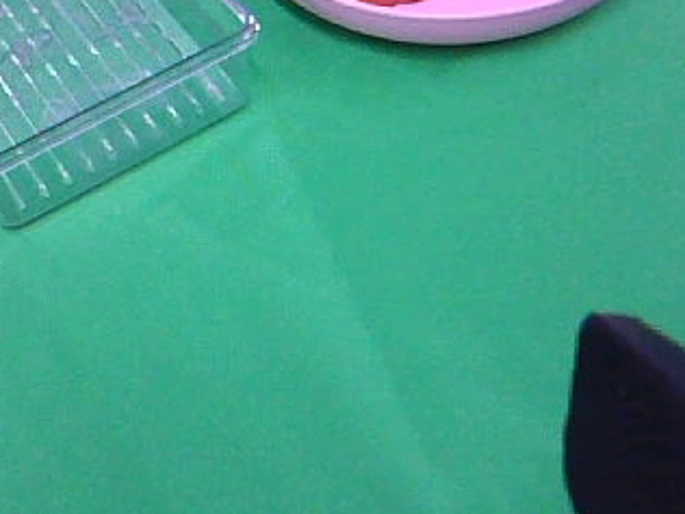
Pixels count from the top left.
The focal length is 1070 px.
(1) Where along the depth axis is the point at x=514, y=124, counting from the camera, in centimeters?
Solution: roughly 45.9 cm
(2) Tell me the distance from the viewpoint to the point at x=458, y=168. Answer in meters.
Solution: roughly 0.446 m
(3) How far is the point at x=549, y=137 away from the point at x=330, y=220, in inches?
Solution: roughly 3.9 in
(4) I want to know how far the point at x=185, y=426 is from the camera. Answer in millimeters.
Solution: roughly 384 mm
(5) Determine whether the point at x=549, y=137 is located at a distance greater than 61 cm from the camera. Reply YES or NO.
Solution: NO
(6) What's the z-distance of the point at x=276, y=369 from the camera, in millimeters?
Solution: roughly 395 mm
